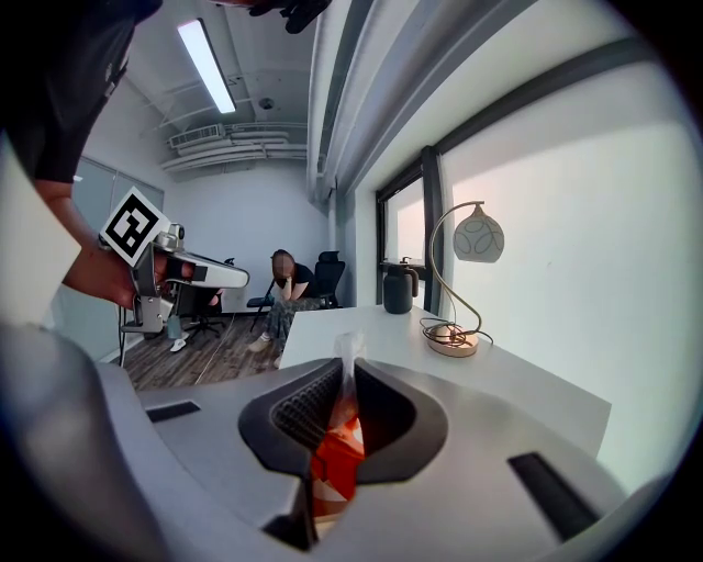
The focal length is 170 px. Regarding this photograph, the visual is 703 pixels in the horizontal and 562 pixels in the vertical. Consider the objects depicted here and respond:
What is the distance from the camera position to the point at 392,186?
4.820 ft

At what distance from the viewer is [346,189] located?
220.1 centimetres

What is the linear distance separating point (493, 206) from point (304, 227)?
102.94 inches

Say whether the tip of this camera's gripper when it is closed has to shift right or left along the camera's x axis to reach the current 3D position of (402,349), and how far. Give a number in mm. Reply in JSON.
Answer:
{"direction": "right", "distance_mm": 157}

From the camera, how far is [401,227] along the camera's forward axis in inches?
60.49

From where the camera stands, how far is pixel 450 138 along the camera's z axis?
2.418ft

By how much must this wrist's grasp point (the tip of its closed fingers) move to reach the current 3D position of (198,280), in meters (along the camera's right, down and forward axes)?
(-0.180, -0.052, 0.057)

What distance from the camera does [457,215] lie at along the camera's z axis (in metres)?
0.893

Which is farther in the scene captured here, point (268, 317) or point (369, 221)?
point (369, 221)

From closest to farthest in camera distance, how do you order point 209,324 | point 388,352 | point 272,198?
1. point 388,352
2. point 209,324
3. point 272,198

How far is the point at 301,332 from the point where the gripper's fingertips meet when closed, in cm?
50.9

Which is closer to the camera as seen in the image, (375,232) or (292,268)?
(292,268)

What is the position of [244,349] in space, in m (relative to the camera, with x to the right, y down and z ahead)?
(-1.246, 0.825, 1.688)

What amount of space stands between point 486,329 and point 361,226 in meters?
1.527

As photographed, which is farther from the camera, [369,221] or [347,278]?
[347,278]

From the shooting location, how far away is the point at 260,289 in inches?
105.39

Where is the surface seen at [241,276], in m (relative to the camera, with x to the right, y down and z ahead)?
(-0.151, -0.005, 0.207)

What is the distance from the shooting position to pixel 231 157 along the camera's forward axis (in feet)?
6.353

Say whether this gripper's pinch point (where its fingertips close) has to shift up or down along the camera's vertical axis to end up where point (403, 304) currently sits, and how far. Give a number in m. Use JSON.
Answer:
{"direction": "down", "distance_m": 0.057}

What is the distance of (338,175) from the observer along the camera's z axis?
2.016m

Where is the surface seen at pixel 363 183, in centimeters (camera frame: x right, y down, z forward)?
(13.4, -99.7, 158.2)

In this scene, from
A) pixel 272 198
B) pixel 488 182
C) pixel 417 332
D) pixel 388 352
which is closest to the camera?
pixel 388 352

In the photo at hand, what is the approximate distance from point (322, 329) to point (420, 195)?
1.245 meters

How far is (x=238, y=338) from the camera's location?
75.56 inches

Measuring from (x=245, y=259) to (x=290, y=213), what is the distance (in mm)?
1097

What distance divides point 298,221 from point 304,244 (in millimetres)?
413

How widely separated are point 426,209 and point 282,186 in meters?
2.518
